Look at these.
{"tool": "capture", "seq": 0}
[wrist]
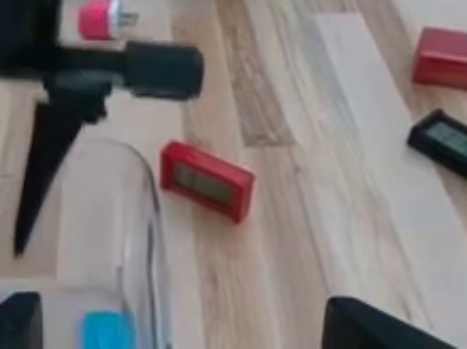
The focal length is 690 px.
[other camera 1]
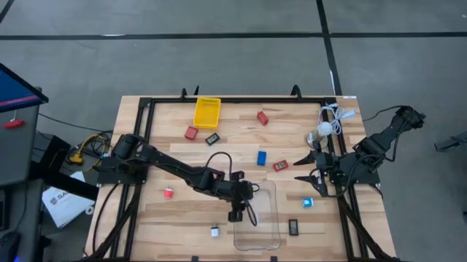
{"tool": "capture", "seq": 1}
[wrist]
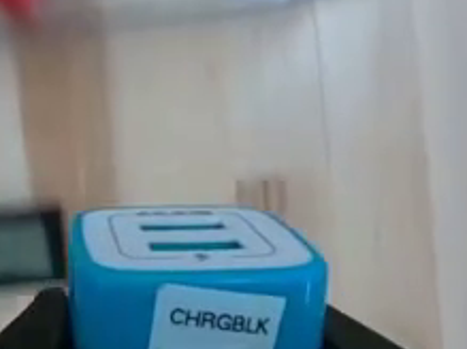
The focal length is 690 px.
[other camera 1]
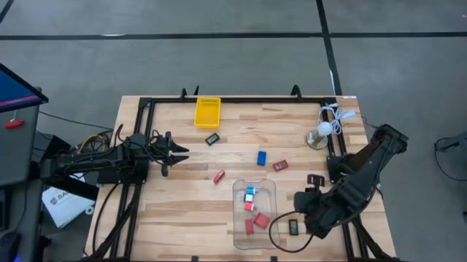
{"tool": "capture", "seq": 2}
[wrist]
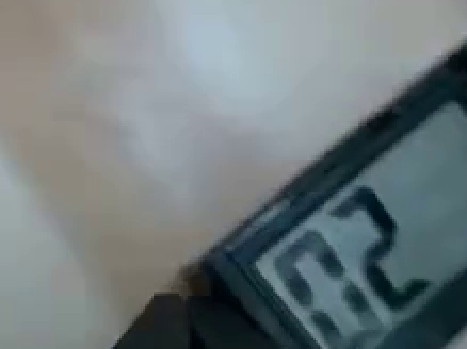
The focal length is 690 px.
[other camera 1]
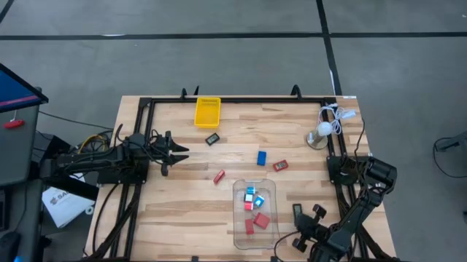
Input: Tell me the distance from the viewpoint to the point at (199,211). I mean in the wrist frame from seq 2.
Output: 122 millimeters
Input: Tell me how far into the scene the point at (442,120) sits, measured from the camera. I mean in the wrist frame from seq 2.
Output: 123 millimeters
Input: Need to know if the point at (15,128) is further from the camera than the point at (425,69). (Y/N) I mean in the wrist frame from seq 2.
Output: N
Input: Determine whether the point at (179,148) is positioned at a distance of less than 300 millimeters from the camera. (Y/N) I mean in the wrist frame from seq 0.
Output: N
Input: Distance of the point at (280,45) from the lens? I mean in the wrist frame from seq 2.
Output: 134 millimeters
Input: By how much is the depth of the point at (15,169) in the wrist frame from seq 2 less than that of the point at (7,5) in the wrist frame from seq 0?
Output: 145 millimeters
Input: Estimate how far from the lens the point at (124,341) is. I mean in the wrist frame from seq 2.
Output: 84 millimeters
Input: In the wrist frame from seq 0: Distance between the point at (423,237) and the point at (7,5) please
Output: 314 millimeters
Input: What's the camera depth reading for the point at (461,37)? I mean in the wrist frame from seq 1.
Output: 333 millimeters
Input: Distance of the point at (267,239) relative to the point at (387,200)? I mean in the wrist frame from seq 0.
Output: 91 millimeters
